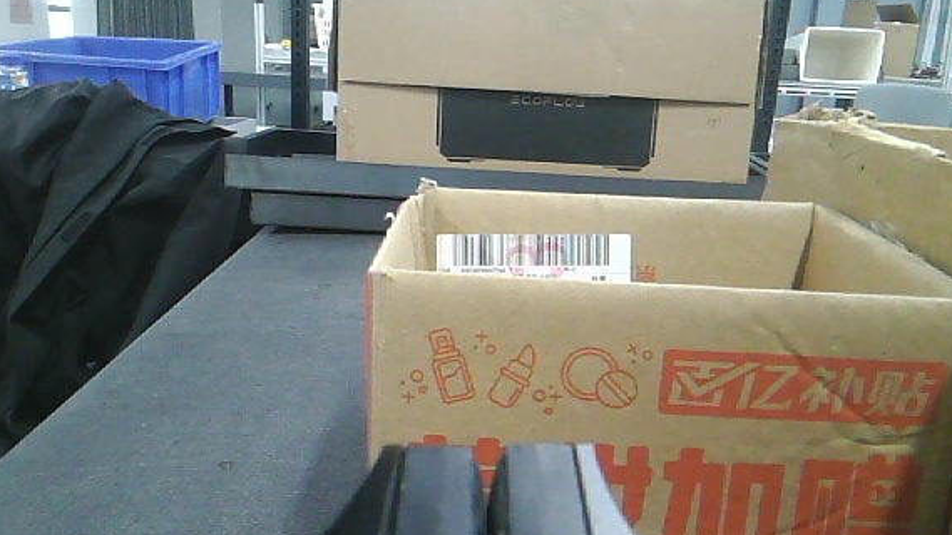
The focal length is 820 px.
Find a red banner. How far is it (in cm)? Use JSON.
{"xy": [802, 390], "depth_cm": 26.8}
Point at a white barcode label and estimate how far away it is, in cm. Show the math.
Location: (534, 254)
Edge pixels: (439, 258), (631, 258)
Size in pixels = 631 − 439 = 192 px
Real size ≈ 9.8 cm
Distance = focal length × real size / size in pixels = 820 × 9.8 / 192 = 41.9 cm
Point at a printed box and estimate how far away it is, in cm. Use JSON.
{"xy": [678, 400], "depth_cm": 27.0}
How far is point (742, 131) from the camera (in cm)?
92.5
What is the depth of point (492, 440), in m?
0.28
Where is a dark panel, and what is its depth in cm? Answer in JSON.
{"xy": [546, 126], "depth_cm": 91.3}
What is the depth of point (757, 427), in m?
0.27
